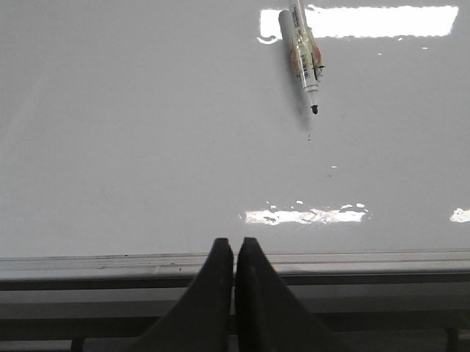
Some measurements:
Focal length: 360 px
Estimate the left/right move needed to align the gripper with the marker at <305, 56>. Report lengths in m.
right by 0.070 m
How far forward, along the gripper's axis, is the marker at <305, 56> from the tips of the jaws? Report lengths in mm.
255 mm
